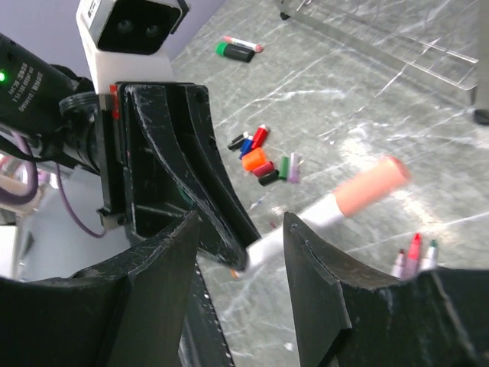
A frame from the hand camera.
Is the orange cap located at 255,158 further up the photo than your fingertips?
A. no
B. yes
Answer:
B
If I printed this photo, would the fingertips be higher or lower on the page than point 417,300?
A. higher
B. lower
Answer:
A
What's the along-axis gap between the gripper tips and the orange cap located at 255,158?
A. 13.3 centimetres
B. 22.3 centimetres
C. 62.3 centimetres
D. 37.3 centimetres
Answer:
B
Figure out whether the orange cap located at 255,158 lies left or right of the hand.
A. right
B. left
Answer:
A
